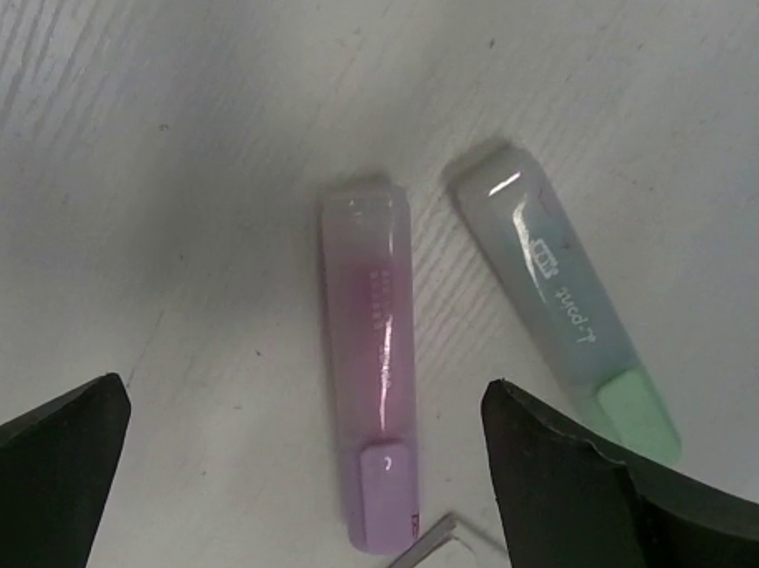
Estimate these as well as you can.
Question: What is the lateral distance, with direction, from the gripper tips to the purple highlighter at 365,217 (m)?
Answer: 0.015 right

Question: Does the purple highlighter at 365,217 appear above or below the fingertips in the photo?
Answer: above

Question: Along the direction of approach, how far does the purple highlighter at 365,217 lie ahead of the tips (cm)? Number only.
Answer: 4.9

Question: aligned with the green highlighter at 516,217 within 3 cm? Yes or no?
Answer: no

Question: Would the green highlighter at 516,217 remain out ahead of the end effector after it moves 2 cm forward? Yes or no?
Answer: yes

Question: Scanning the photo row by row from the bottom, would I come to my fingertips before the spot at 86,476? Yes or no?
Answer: no

